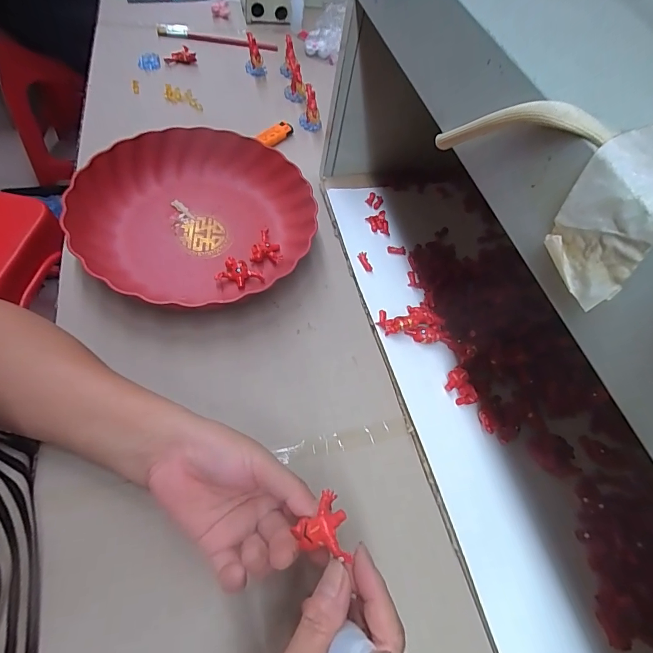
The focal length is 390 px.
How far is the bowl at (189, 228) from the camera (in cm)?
44.2
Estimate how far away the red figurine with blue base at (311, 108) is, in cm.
59.8
